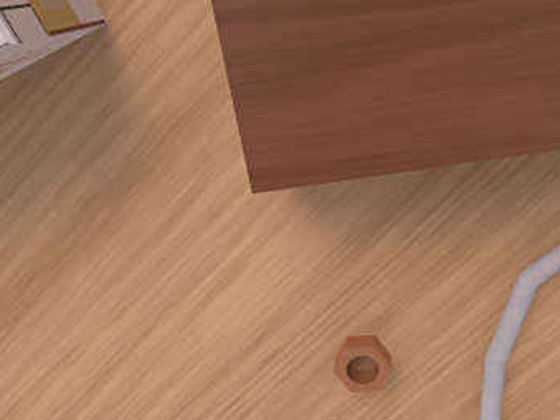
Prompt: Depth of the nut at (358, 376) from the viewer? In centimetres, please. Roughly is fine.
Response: 19 cm

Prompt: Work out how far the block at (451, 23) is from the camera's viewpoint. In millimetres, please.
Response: 135 mm

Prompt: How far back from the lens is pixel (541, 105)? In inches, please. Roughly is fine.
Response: 5 in

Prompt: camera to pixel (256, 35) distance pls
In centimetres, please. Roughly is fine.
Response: 14 cm

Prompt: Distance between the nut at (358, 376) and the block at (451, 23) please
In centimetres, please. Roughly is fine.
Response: 10 cm

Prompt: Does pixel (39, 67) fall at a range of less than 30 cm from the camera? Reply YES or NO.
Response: YES

